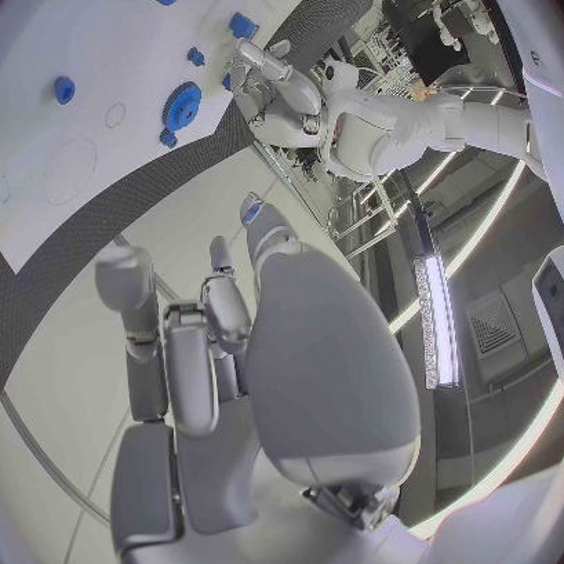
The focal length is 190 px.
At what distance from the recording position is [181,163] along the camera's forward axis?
344mm

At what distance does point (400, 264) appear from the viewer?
8.440 ft

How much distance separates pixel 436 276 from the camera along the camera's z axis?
0.542m

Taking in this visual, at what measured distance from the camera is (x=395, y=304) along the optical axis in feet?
8.040

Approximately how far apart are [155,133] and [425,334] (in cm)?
81.0

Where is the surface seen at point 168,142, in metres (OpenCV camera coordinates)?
(-0.162, -0.164, 0.212)

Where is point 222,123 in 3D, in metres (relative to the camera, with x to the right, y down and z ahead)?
(-0.136, -0.301, 0.368)

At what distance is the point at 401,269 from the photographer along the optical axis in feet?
8.296

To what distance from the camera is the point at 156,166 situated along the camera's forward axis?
0.266 m

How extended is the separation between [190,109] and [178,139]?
0.088 m

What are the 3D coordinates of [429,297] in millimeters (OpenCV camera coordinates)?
(523, 41, 548)

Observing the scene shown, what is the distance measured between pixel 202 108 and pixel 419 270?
2.484ft

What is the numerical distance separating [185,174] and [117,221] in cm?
20.1

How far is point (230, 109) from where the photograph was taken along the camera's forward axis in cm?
34.3

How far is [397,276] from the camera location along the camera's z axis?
100.90 inches

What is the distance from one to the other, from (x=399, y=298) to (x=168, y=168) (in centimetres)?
291.3

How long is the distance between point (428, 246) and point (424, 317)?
21.8 cm

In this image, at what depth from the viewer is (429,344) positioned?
20.24 inches
